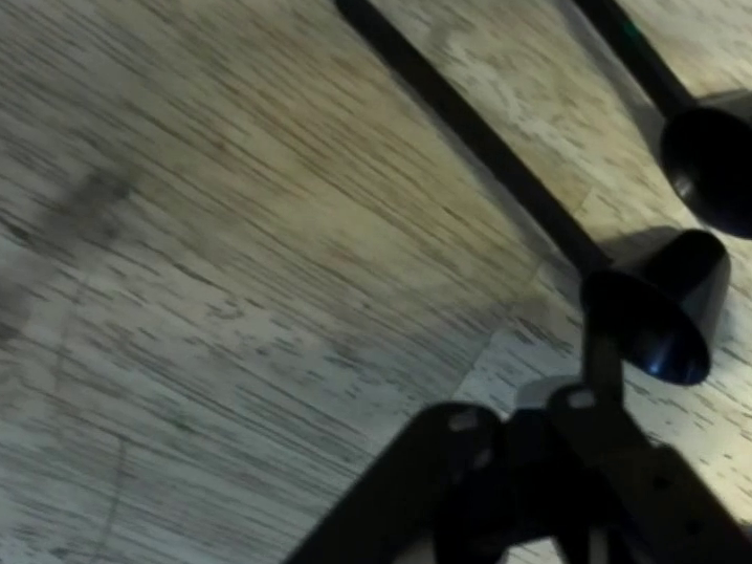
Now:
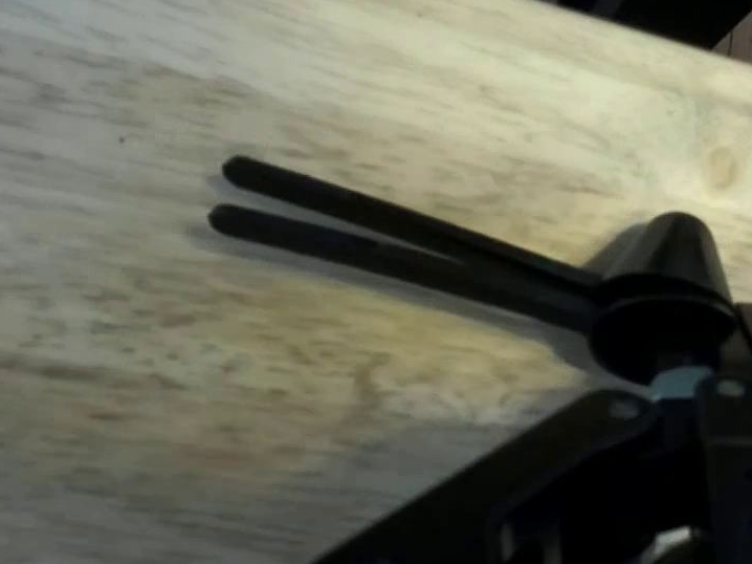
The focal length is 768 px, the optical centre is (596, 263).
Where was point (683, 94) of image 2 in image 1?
out of view
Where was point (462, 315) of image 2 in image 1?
[551, 21]
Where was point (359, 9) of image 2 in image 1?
out of view
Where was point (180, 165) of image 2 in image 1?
out of view
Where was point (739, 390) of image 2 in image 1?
on the gripper
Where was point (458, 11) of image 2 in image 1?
out of view
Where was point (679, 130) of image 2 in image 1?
out of view
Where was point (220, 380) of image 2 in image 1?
out of view
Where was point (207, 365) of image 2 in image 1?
out of view
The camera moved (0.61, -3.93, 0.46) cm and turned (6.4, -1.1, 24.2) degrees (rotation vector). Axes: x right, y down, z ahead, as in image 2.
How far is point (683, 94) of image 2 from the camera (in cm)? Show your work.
Same point in image 1: out of view, so can't triangulate
Depth by eye ≈ 19.7 cm
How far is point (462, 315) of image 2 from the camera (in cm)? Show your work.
Same point in image 1: (551, 21)
Lens distortion: small
Without the rotation = (551, 21) rotated by (-6.4, 1.1, -24.2) degrees = (491, 146)
Shift in y = 146 - 315 = -169 px
Pixels from centre = 146 - 263 = -117 px
Depth = (focal length * move down - pixels from centre * move ahead) / shift = (768 * (-3.93) - (-117) * 0.46) / (-169) = (-3018.24 - (-53.82)) / (-169) = -2964.42 / (-169) = 17.5 cm
